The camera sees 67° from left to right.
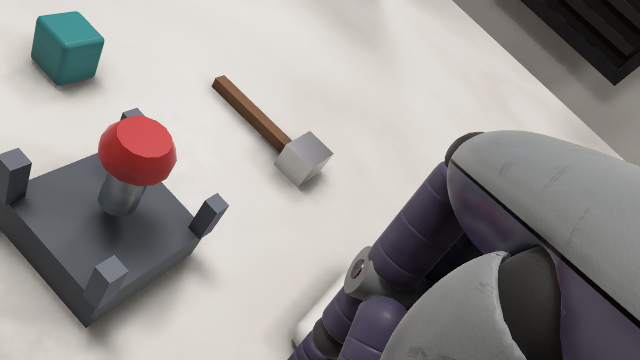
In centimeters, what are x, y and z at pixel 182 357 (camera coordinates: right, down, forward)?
(-12.0, 15.5, 41.9)

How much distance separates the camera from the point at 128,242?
40.8 centimetres

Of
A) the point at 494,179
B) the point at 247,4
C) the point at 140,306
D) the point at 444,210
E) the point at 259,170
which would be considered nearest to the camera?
the point at 494,179

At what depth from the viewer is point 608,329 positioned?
60 millimetres

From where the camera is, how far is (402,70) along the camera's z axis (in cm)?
100.7

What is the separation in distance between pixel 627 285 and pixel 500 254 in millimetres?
26

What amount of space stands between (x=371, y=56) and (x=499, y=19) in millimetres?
1803

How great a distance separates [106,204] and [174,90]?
26.6 cm

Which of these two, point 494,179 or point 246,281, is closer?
point 494,179

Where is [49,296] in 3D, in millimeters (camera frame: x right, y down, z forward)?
(-221, 95, 393)

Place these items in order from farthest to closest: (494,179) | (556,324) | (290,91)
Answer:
(290,91) → (494,179) → (556,324)

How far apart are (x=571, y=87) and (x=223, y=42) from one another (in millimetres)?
2217

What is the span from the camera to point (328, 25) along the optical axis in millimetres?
955

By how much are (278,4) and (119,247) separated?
2.086 feet

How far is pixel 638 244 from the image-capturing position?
0.063m

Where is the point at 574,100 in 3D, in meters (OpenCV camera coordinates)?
(1.291, -0.403, 2.438)

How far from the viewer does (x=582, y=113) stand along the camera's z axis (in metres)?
2.442

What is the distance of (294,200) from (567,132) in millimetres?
1016

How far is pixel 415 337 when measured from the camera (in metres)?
0.085

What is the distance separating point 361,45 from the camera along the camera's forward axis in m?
0.977

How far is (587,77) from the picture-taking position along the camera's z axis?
7.770 ft

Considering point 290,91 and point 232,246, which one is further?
point 290,91

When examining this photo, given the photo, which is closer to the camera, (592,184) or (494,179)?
(592,184)
